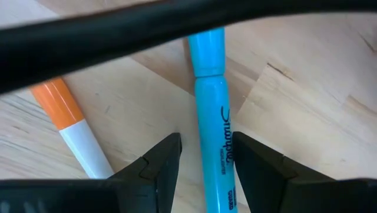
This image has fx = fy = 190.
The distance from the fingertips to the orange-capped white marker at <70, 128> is three inches.
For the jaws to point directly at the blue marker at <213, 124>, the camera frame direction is up.
